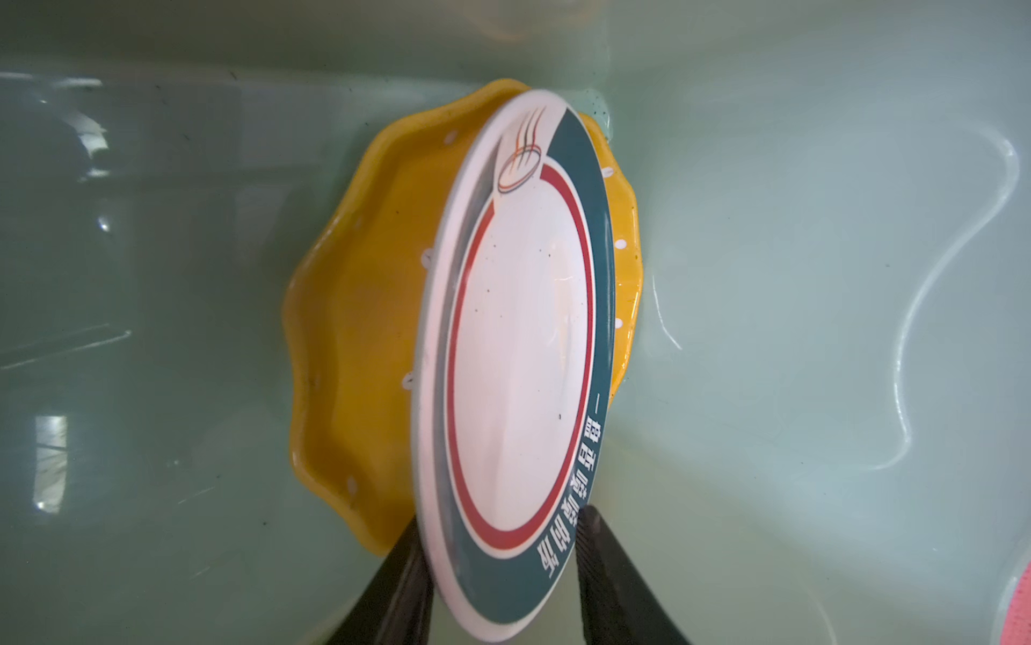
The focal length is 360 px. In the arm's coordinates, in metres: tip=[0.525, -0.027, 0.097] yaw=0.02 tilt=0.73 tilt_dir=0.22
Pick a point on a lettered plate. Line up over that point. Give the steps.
Lettered plate: pixel (517, 325)
Spot straight below the gripper: (471, 491)
Offset right in the image ≈ 0.035 m
Offset up in the image ≈ 0.034 m
Image right, in the arm's axes = (cos(yaw), sin(yaw)) = (cos(0.02), sin(0.02)) = (1.000, 0.020)
Image up, in the arm's axes = (-sin(yaw), cos(yaw)) = (-0.020, 1.000)
Move = offset right · image right + offset up · image up = 0.035 · (1.000, 0.020) + 0.034 · (-0.020, 1.000) = (0.034, 0.035) m
New position = tip + move = (0.525, -0.027) + (0.034, 0.035) = (0.559, 0.008) m
Length of the move = √(0.034² + 0.035²) = 0.049 m
Lined up already (within 0.02 m)? 0.049 ≥ 0.02, so no
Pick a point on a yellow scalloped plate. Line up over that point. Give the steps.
Yellow scalloped plate: pixel (352, 303)
Spot straight below the gripper: (471, 491)
Offset right in the image ≈ -0.008 m
Offset up in the image ≈ 0.042 m
Image right, in the arm's axes = (cos(yaw), sin(yaw)) = (cos(0.02), sin(0.02)) = (1.000, 0.020)
Image up, in the arm's axes = (-sin(yaw), cos(yaw)) = (-0.020, 1.000)
Move = offset right · image right + offset up · image up = -0.008 · (1.000, 0.020) + 0.042 · (-0.020, 1.000) = (-0.009, 0.042) m
New position = tip + move = (0.525, -0.027) + (-0.009, 0.042) = (0.516, 0.015) m
Length of the move = √((-0.009)² + 0.042²) = 0.043 m
Lined up already (within 0.02 m)? 0.043 ≥ 0.02, so no
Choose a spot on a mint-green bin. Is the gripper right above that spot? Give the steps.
Mint-green bin: pixel (811, 498)
Spot straight below the gripper: (471, 491)
Offset right in the image ≈ 0.168 m
Offset up in the image ≈ -0.065 m
Image right, in the arm's axes = (cos(yaw), sin(yaw)) = (cos(0.02), sin(0.02)) = (1.000, 0.020)
Image up, in the arm's axes = (-sin(yaw), cos(yaw)) = (-0.020, 1.000)
Move = offset right · image right + offset up · image up = 0.168 · (1.000, 0.020) + (-0.065) · (-0.020, 1.000) = (0.169, -0.062) m
New position = tip + move = (0.525, -0.027) + (0.169, -0.062) = (0.694, -0.089) m
Length of the move = √(0.169² + (-0.062)²) = 0.180 m
Lined up (within 0.02 m)? 0.180 ≥ 0.02, so no
